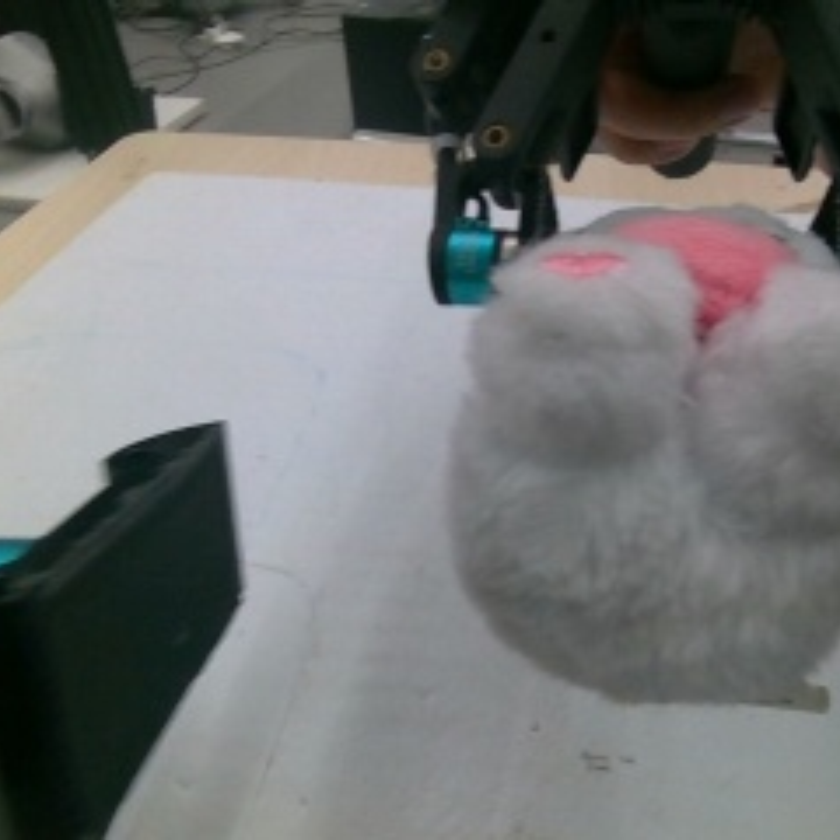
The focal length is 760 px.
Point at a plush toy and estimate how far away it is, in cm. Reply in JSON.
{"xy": [708, 404], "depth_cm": 7.2}
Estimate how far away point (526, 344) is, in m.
0.072
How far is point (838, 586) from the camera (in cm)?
7.4
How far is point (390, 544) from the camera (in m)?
0.298
